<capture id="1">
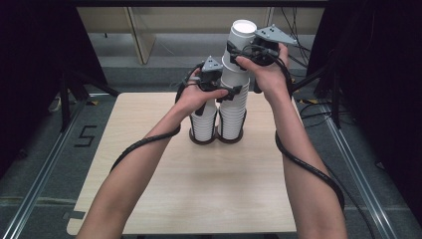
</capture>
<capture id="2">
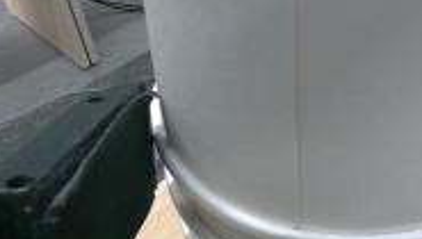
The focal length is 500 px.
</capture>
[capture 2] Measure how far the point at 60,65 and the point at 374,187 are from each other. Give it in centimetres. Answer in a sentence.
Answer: The distance from the point at 60,65 to the point at 374,187 is 176.3 centimeters.
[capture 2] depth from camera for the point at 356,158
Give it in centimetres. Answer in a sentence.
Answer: From where the picture was taken, the point at 356,158 is about 6.9 centimeters away.
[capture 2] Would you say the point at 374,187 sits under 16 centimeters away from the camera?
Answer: Yes
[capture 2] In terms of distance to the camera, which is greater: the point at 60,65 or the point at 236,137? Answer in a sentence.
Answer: Out of the point at 60,65 and the point at 236,137, the one further from the camera is the point at 60,65.
